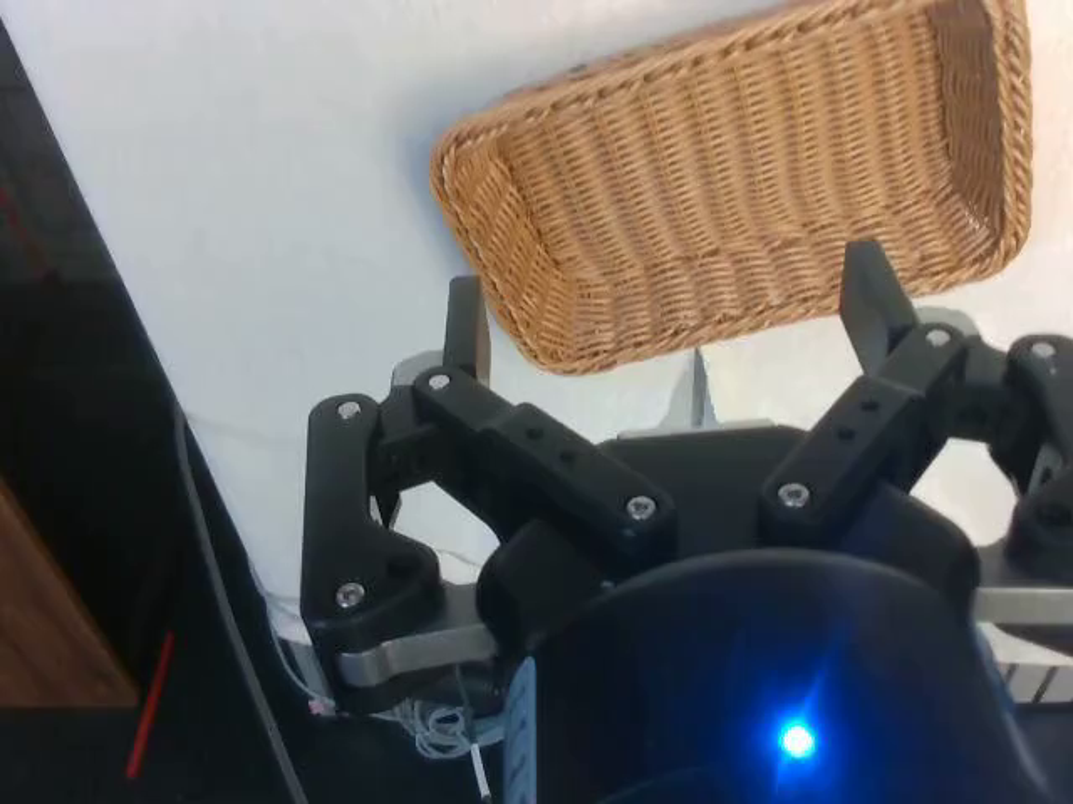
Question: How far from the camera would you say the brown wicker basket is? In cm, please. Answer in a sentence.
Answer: The distance between the lens and the brown wicker basket is 59.3 centimeters.

